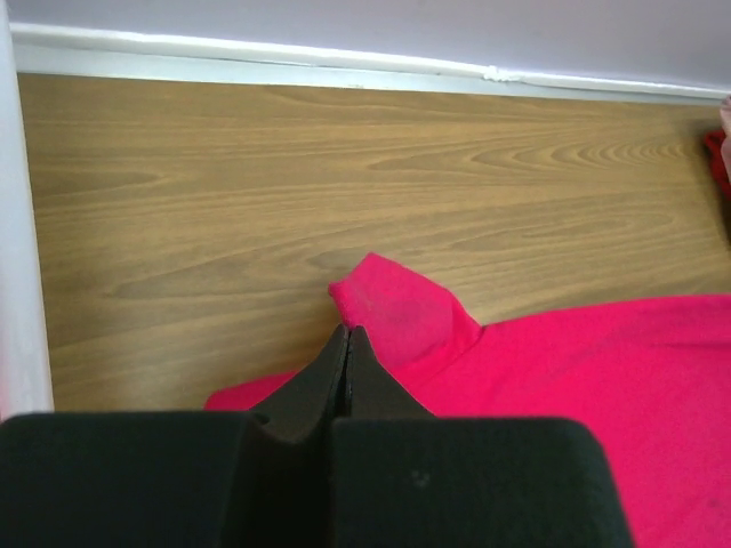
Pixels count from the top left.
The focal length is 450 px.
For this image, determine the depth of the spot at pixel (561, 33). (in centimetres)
The camera is 39.9 centimetres from the spot at pixel (561, 33).
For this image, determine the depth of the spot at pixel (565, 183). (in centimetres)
The camera is 41.4 centimetres from the spot at pixel (565, 183).
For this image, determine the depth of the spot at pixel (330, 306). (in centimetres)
The camera is 30.1 centimetres from the spot at pixel (330, 306).
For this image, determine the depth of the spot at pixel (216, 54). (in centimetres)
The camera is 32.1 centimetres from the spot at pixel (216, 54).
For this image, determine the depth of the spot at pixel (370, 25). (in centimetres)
The camera is 34.2 centimetres from the spot at pixel (370, 25).
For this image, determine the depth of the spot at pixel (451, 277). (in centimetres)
The camera is 34.1 centimetres from the spot at pixel (451, 277).
